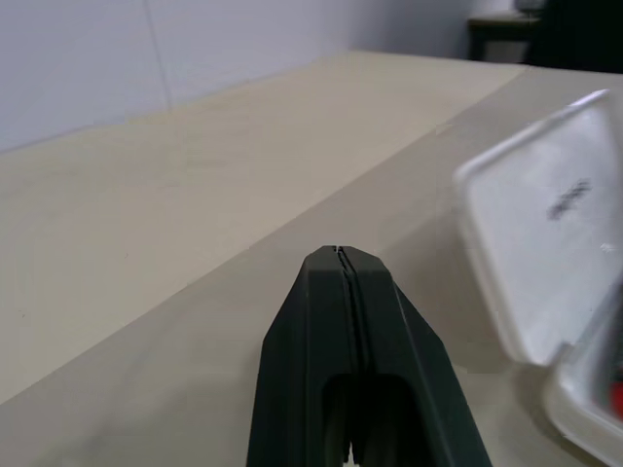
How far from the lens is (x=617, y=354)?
7.03 inches

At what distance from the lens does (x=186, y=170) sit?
41.8cm

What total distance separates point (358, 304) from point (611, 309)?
20.3 centimetres

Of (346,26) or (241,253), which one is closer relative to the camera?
(241,253)

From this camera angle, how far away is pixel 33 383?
191 mm

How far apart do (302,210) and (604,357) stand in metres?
0.225

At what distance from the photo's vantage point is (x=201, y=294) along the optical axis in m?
0.245

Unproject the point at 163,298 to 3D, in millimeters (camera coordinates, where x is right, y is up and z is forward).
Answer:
(-95, -40, 243)

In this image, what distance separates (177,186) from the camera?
387 millimetres

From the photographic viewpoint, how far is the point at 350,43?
86.1 cm

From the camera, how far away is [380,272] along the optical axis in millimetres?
75

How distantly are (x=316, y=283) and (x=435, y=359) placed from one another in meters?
0.024

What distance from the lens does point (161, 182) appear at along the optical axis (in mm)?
396

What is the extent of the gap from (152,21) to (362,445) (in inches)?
26.30

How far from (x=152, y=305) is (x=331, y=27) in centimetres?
77.6

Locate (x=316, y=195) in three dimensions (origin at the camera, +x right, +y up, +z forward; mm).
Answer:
(5, 37, 355)

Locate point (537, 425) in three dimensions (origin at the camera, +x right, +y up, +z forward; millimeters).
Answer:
(95, -81, 159)

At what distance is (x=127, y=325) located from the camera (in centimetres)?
22.4
